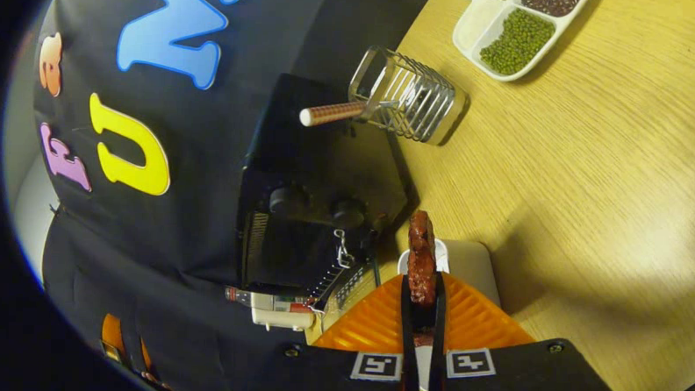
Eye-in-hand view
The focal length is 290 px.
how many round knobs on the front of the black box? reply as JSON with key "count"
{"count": 2}

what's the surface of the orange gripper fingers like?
They're covered in parallel raised ridges.

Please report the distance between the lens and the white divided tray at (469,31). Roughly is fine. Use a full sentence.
The camera's distance to the white divided tray at (469,31) comes out to 226 mm.

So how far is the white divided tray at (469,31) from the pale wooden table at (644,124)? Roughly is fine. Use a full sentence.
Between the white divided tray at (469,31) and the pale wooden table at (644,124), the distance is 215 mm.

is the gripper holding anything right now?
Yes, it's holding a lumpy, reddish-brown elongated piece that looks like meat.

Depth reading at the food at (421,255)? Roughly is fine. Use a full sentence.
From the lens, the food at (421,255) is about 114 mm away.

